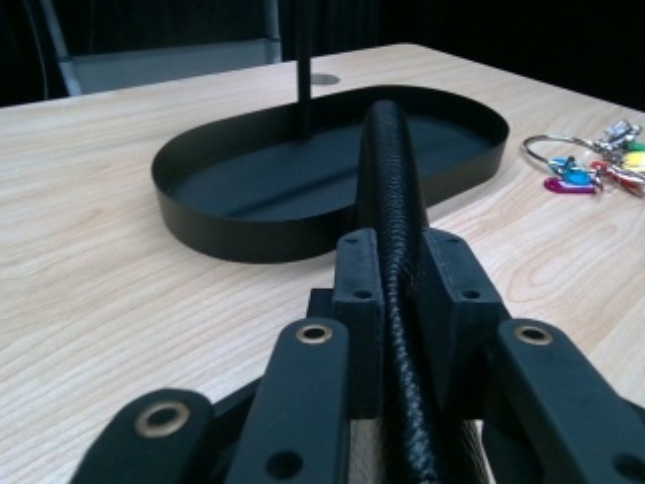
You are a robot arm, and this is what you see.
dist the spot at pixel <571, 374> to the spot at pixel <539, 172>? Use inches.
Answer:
13.5
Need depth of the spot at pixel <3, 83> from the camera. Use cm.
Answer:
155.7
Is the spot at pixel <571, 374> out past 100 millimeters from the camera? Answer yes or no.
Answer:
no
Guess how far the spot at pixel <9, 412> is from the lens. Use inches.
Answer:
7.3
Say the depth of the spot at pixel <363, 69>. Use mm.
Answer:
585
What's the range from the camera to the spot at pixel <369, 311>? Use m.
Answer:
0.079
